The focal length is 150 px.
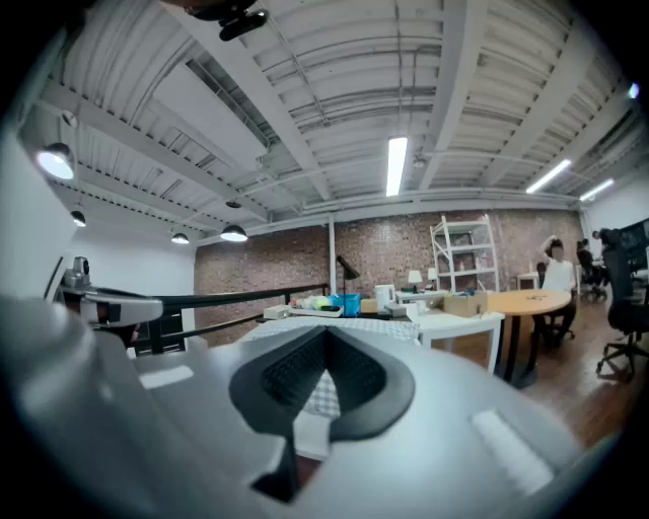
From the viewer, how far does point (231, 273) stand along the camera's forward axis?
4378 millimetres

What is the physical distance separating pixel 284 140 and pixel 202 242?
570.8cm

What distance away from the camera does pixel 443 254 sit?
264.5 centimetres

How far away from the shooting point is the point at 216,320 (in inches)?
170.15

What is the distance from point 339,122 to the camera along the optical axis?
1.608 metres

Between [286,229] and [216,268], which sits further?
[216,268]

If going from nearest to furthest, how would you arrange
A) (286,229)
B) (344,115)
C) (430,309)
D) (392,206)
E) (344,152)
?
(430,309) → (344,115) → (344,152) → (392,206) → (286,229)

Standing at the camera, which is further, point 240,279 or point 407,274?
point 240,279

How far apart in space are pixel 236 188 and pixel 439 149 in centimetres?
366.7

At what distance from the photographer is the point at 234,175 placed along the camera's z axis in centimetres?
246.7

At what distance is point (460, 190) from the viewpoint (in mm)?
2275

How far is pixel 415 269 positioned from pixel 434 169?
1.857m

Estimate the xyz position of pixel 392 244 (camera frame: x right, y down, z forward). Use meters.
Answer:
(1.380, -0.160, 3.040)

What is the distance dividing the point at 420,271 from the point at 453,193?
174.9 centimetres

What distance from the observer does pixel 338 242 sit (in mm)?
3431

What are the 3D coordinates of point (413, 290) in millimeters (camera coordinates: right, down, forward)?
(1370, 602, 2201)

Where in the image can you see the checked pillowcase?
[351, 323]

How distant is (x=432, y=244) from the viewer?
2773 millimetres
